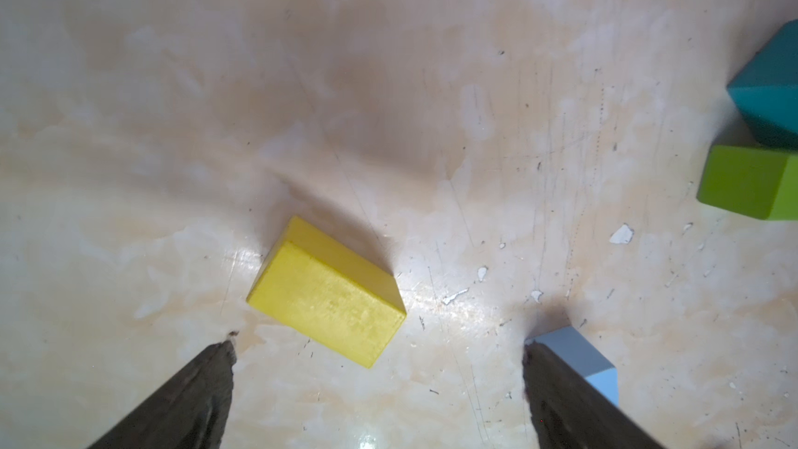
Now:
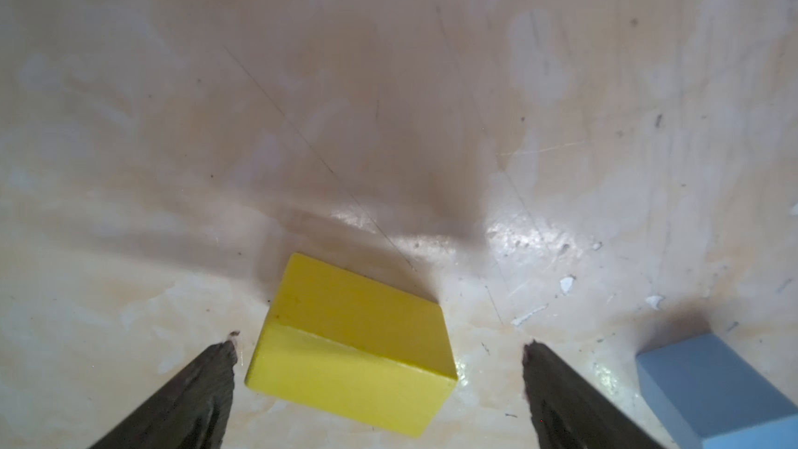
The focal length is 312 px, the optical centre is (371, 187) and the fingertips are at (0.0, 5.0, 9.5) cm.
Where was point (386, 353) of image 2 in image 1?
[361, 287]
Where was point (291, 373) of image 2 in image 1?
[287, 295]
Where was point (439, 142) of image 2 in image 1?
[411, 152]
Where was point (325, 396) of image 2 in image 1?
[308, 318]
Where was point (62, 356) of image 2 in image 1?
[39, 288]
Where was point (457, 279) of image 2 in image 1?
[409, 257]
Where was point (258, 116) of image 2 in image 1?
[296, 108]
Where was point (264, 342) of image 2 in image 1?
[275, 260]
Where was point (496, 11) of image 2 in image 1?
[455, 80]
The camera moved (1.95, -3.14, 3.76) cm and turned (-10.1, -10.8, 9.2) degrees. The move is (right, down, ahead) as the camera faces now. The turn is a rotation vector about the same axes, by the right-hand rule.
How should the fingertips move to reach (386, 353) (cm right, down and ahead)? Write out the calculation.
Same point in image 1: (361, 287)
Lens distortion: small
With the camera's turn undone = (361, 287) rotated by (10.1, 10.8, -9.2) degrees = (431, 226)
Disparity in y = 226 - 353 = -127 px
Pixels from centre = 226 - 187 = 39 px
Depth = (focal length * move down - pixels from centre * move ahead) / disparity = (312 * (-3.14) - 39 * 3.76) / (-127) = (-979.68 - 146.64) / (-127) = -1126.32 / (-127) = 8.9 cm
Right of the camera ~ 0.5 cm
Down from the camera ~ 4.4 cm
Offset = (right, down, depth) - fingertips = (0.5, 4.4, 8.9) - (0.0, 5.0, 9.5) = (0.5, -0.6, -0.6) cm
Would the fingertips close on that exact spot? yes
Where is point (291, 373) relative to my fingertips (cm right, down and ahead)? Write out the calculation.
Same point in image 1: (287, 295)
Lens distortion: small
With the camera's turn undone = (287, 295) rotated by (10.1, 10.8, -9.2) degrees = (363, 241)
Disparity in y = 241 - 373 = -132 px
Pixels from centre = 241 - 187 = 54 px
Depth = (focal length * move down - pixels from centre * move ahead) / disparity = (312 * (-3.14) - 54 * 3.76) / (-132) = (-979.68 - 203.04) / (-132) = -1182.72 / (-132) = 9.0 cm
Right of the camera ~ -2.3 cm
Down from the camera ~ 5.0 cm
Offset = (right, down, depth) - fingertips = (-2.3, 5.0, 9.0) - (0.0, 5.0, 9.5) = (-2.3, 0.0, -0.5) cm
Would the fingertips close on that exact spot? maybe
